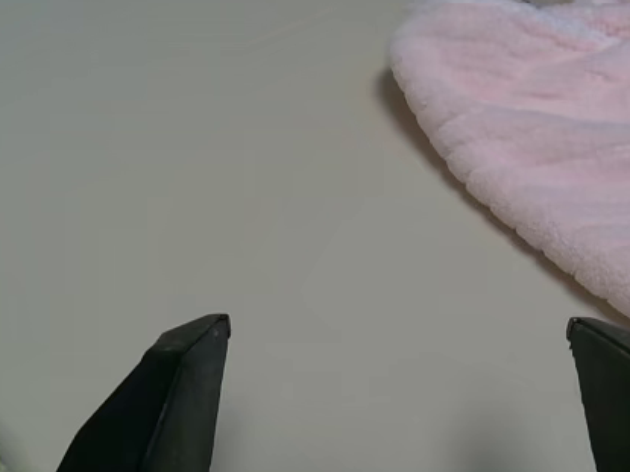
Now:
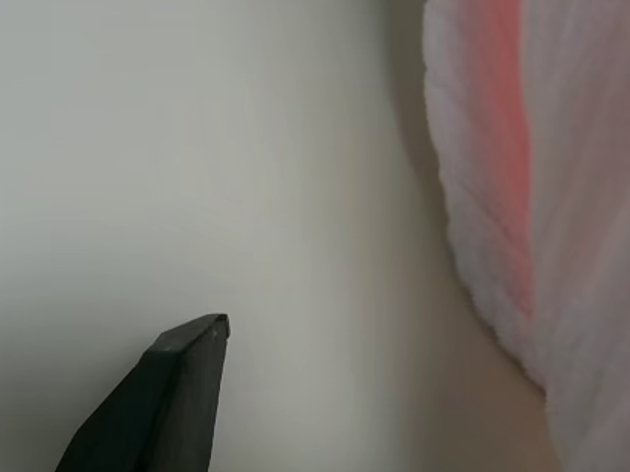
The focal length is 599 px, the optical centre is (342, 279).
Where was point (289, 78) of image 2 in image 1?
[289, 57]
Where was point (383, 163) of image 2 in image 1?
[358, 74]
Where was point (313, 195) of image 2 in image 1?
[323, 99]
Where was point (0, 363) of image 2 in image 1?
[195, 202]
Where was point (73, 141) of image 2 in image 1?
[188, 118]
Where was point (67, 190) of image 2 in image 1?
[195, 136]
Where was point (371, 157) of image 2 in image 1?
[349, 74]
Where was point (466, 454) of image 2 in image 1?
[450, 172]
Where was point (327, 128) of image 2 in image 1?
[319, 71]
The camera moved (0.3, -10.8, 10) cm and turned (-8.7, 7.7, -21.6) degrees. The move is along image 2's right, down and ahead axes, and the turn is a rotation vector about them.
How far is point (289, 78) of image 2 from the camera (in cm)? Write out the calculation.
In image 1: (289, 57)
Lens distortion: small
With the camera's turn undone = (289, 57) rotated by (8.7, -7.7, 21.6) degrees = (313, -75)
Parallax in y = -75 - 78 = -153 px
Pixels from centre = -75 - 279 = -354 px
Depth = (focal length * move down - pixels from centre * move ahead) / parallax = (599 * (-10.8) - (-354) * 10) / (-153) = (-6469.2 - (-3540)) / (-153) = -2929.2 / (-153) = 19.1 cm
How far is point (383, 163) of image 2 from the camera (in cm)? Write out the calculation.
In image 1: (358, 74)
Lens distortion: small
With the camera's turn undone = (358, 74) rotated by (8.7, -7.7, 21.6) degrees = (374, -24)
Parallax in y = -24 - 163 = -187 px
Pixels from centre = -24 - 279 = -303 px
Depth = (focal length * move down - pixels from centre * move ahead) / parallax = (599 * (-10.8) - (-303) * 10) / (-187) = (-6469.2 - (-3030)) / (-187) = -3439.2 / (-187) = 18.4 cm
